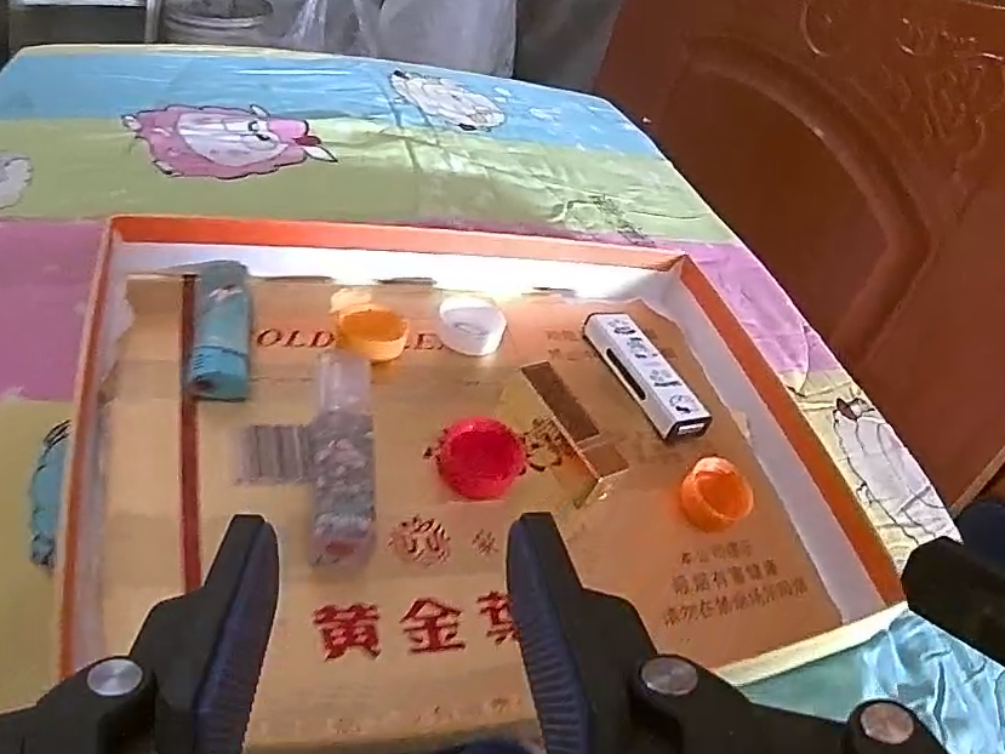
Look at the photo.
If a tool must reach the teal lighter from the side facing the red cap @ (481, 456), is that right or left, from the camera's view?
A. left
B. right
B
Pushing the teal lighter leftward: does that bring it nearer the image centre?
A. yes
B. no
B
